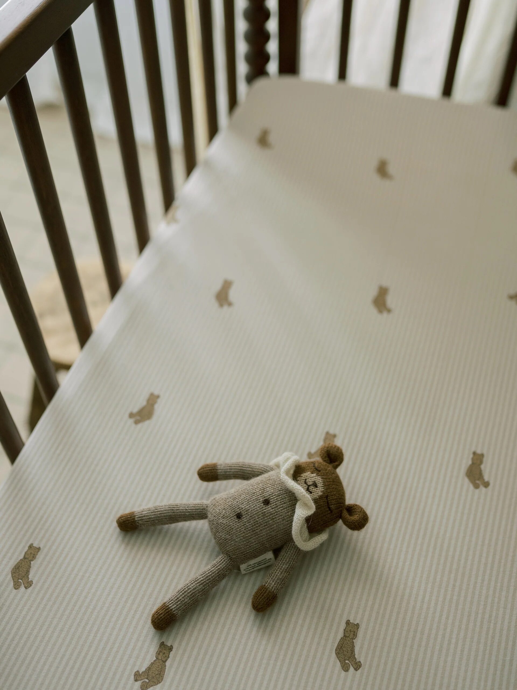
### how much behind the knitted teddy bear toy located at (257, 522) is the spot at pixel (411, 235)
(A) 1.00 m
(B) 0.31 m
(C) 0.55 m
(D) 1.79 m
B

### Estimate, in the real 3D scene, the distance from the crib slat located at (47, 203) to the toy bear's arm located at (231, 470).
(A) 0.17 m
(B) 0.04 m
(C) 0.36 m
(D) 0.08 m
C

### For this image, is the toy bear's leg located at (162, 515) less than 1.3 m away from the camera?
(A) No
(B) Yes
B

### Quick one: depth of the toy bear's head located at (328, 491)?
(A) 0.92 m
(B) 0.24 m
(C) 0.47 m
A

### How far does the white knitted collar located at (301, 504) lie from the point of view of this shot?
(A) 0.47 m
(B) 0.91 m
B

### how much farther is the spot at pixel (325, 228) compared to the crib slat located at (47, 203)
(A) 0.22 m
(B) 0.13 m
A

